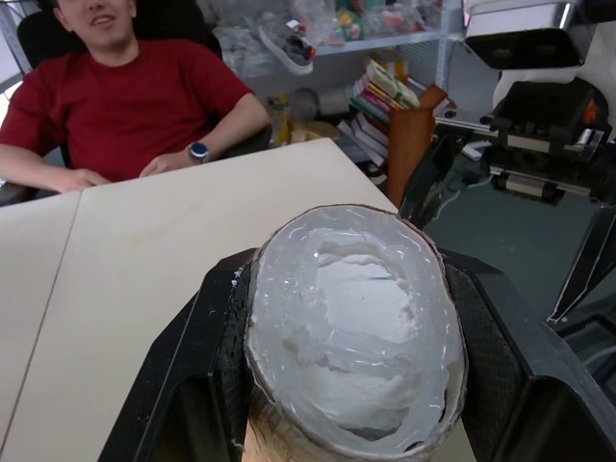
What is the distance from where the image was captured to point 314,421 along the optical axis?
0.063 meters

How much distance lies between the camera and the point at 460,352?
7.0 centimetres

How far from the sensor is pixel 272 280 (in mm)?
76

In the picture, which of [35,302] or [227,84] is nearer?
[35,302]

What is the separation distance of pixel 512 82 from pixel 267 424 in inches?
7.30

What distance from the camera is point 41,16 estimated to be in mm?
914

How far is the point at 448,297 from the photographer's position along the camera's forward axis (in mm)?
76

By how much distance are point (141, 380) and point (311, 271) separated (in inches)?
1.46

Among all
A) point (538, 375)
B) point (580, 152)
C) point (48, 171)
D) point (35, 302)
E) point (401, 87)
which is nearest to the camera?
point (538, 375)

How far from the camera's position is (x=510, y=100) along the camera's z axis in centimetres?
17.1

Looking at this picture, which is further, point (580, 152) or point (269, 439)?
point (580, 152)

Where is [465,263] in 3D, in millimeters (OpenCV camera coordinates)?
(34, 7, 81)

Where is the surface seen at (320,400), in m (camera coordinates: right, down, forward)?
(0.002, 0.029, 0.065)

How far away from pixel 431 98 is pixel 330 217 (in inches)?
56.62

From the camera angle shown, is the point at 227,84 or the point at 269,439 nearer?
the point at 269,439

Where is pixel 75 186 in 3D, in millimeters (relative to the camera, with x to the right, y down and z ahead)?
(-547, -108, 885)

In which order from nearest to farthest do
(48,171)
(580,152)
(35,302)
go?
1. (580,152)
2. (35,302)
3. (48,171)

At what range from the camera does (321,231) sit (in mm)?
85

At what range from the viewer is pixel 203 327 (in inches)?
2.50

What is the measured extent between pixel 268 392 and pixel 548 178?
0.614 ft

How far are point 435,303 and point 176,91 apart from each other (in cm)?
98.3

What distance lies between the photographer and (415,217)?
0.188 meters
